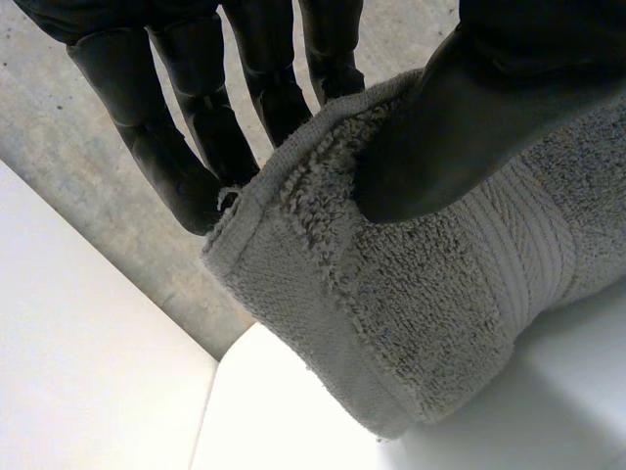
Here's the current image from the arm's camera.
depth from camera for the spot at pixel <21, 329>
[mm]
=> 400 mm
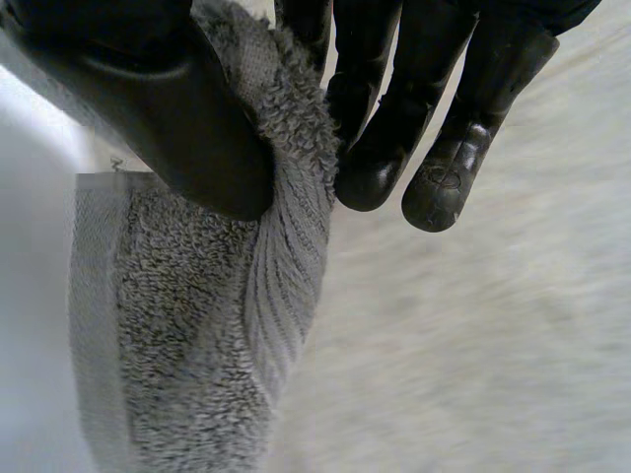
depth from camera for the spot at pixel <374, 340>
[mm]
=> 552 mm
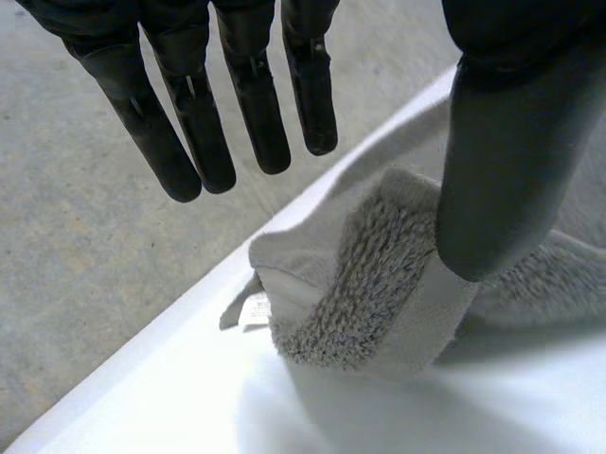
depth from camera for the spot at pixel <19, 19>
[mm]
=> 552 mm
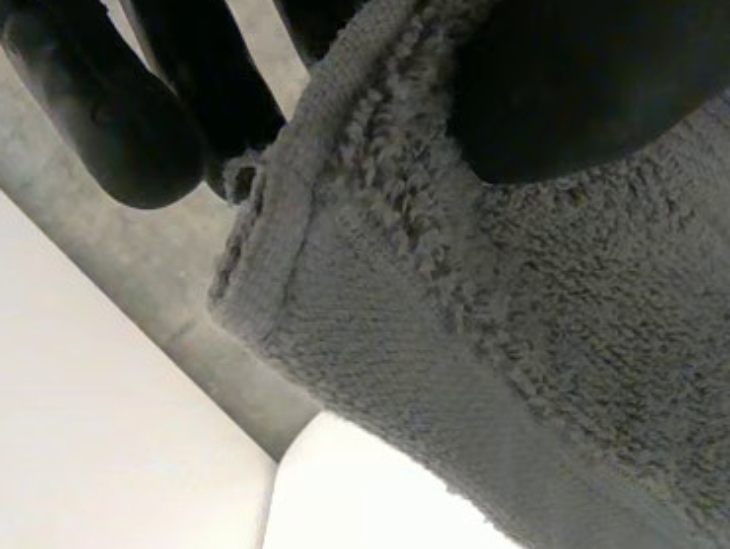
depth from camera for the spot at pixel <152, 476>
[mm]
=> 531 mm
